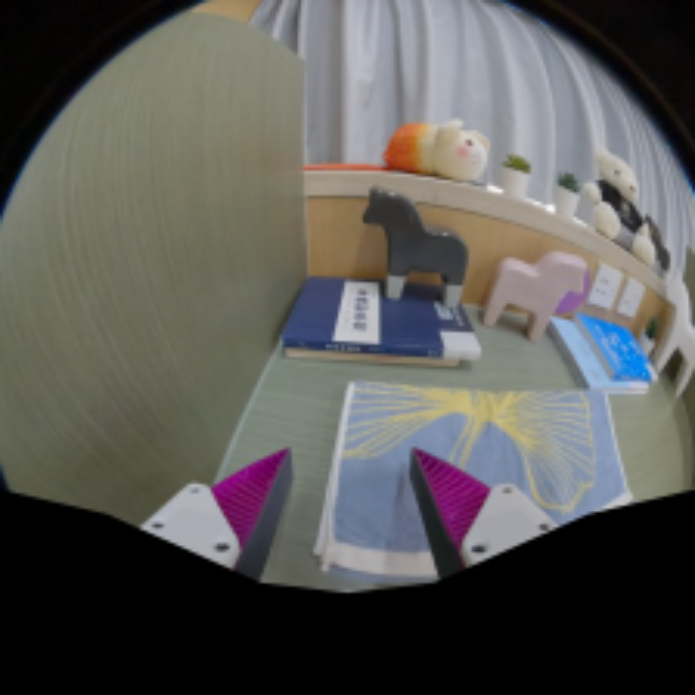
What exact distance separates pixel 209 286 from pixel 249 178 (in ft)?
0.356

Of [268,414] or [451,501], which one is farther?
[268,414]

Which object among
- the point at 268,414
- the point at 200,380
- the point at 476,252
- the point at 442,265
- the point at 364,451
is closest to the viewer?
the point at 200,380

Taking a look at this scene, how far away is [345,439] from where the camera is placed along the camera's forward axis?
22.8 cm

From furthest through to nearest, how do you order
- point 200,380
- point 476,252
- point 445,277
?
point 476,252
point 445,277
point 200,380

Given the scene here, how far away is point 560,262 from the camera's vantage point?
27.1 centimetres

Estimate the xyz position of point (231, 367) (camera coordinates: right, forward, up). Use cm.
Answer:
(-10.3, 22.5, -1.9)

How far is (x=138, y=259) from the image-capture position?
102 mm

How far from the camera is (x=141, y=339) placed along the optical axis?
0.115m

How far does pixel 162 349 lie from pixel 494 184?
0.920 meters

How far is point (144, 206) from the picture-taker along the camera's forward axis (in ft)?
0.309

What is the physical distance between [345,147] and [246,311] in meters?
0.617

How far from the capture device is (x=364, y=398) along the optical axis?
0.262 metres

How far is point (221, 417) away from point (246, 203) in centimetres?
18.8

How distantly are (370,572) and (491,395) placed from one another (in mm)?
212

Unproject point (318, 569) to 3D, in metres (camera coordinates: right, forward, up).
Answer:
(-0.022, 0.148, -0.165)

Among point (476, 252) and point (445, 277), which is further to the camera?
point (476, 252)

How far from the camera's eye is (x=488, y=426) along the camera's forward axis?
0.230 metres

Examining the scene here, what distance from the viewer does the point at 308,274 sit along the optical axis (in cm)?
43.2

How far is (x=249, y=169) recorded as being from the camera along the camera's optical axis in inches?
7.47

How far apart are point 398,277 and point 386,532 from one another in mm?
291

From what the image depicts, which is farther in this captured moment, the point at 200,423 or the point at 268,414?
the point at 268,414

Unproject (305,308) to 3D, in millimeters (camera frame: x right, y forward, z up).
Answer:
(-55, 348, 49)
